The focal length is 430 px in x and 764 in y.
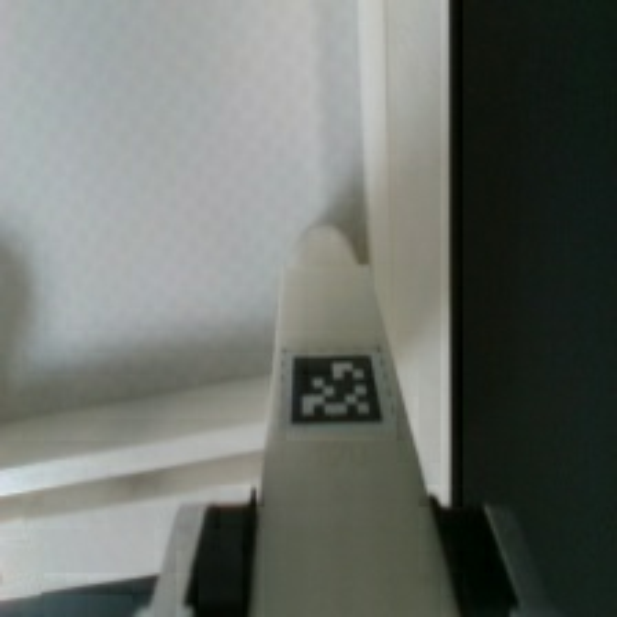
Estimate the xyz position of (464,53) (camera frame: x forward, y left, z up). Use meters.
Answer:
(0.173, -0.060, 0.056)

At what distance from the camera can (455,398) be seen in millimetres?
201

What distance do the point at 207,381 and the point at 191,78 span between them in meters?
0.074

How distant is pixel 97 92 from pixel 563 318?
0.204 m

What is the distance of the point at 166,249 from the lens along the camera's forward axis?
0.185m

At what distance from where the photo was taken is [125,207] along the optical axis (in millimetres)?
181

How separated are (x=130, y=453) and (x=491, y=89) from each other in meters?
0.168

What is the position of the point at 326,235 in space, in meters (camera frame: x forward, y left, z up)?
(0.178, -0.005, 0.016)

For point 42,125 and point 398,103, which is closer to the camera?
point 398,103

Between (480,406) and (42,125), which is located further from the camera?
(480,406)

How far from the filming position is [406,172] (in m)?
0.154

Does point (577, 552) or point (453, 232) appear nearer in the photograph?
point (453, 232)

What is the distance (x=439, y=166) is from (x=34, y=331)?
0.174 meters

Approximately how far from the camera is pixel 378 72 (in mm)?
148

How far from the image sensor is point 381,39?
146 mm

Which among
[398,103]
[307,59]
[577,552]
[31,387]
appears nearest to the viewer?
[398,103]

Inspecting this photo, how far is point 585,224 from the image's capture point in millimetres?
187

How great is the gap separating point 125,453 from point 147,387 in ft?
0.073

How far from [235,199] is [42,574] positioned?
0.125m

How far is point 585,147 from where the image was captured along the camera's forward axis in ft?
0.593

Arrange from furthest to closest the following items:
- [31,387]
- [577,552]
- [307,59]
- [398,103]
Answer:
[577,552] → [31,387] → [307,59] → [398,103]

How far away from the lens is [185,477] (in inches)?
7.33

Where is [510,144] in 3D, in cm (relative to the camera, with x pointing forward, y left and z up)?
(18.0, -8.1, 3.7)
